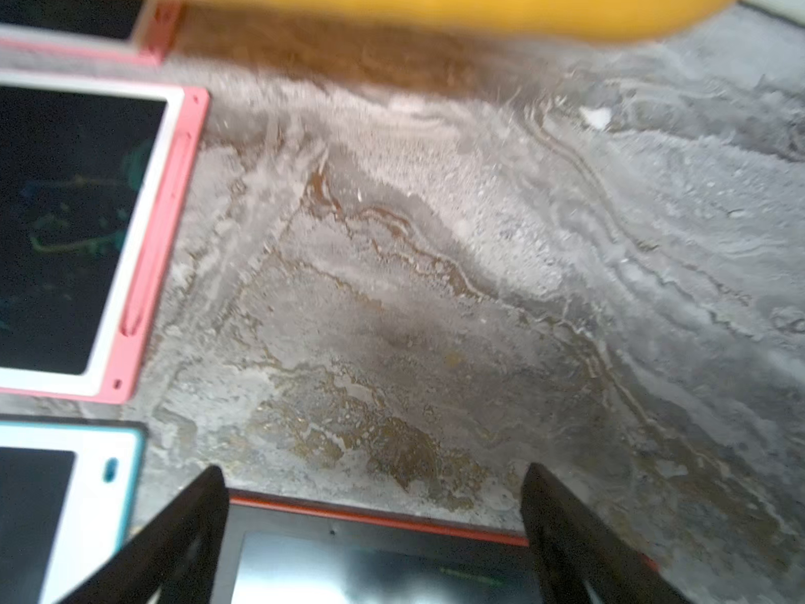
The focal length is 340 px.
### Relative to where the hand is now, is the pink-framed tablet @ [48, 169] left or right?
Left.

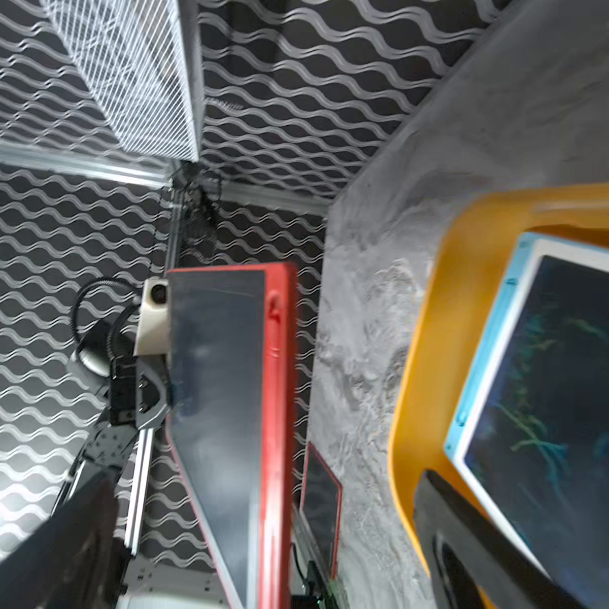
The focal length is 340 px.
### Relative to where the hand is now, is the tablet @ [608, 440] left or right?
Right.

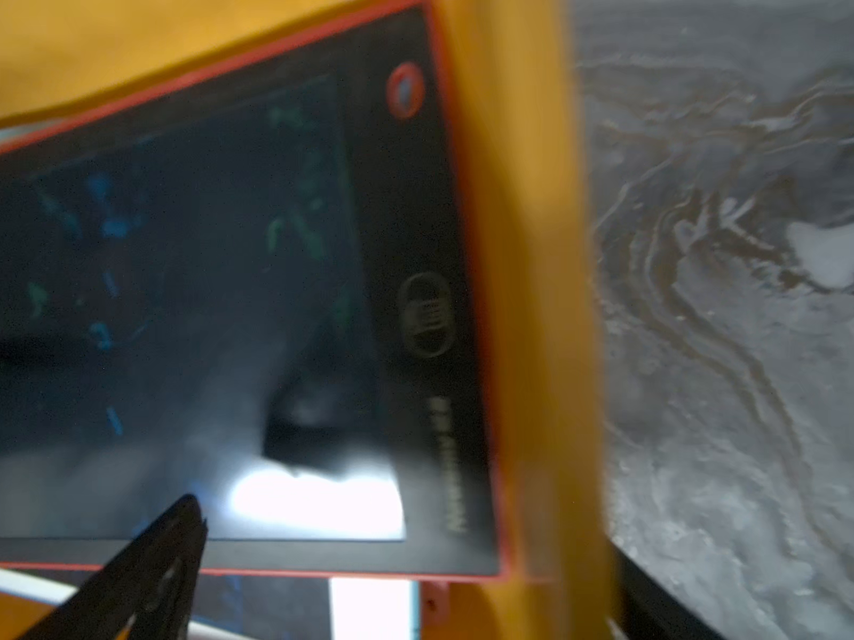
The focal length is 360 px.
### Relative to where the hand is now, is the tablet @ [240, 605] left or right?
Left.

